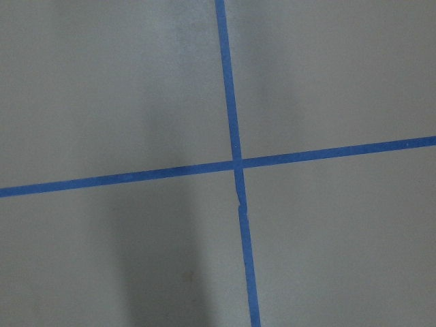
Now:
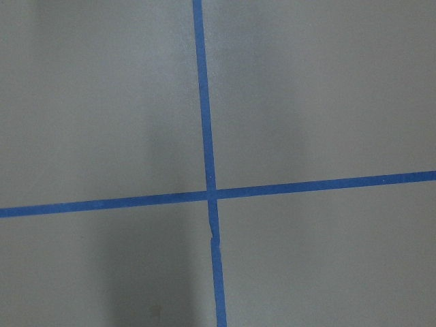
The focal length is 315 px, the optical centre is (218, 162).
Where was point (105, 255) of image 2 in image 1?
[136, 225]
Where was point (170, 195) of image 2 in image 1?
[197, 165]
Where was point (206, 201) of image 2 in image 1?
[232, 170]
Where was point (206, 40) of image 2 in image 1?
[227, 9]
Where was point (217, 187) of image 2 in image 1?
[243, 157]
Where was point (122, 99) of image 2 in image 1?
[145, 72]
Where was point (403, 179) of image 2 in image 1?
[427, 143]
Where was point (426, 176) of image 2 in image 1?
out of view
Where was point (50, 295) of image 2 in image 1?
[86, 264]
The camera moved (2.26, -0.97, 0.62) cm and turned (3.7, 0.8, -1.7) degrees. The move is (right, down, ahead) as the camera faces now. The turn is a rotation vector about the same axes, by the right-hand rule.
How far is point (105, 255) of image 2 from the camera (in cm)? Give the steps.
In image 1: (136, 225)
Lens distortion: small
With the camera's turn undone = (136, 225) rotated by (-3.7, -0.8, 1.7) degrees = (128, 244)
Disparity in x = 128 - 105 = 23 px
Pixels from centre = 128 - 218 = -90 px
Depth = (focal length × move right - pixels from centre × move ahead) / disparity = (315 × 2.26 - (-90) × 0.62) / 23 = (711.9 - (-55.8)) / 23 = 767.7 / 23 = 33.4 cm
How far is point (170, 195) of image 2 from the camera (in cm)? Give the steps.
In image 1: (197, 165)
Lens distortion: small
With the camera's turn undone = (197, 165) rotated by (-3.7, -0.8, 1.7) degrees = (192, 185)
Disparity in x = 192 - 170 = 22 px
Pixels from centre = 192 - 218 = -26 px
Depth = (focal length × move right - pixels from centre × move ahead) / disparity = (315 × 2.26 - (-26) × 0.62) / 22 = (711.9 - (-16.12)) / 22 = 728.02 / 22 = 33.1 cm
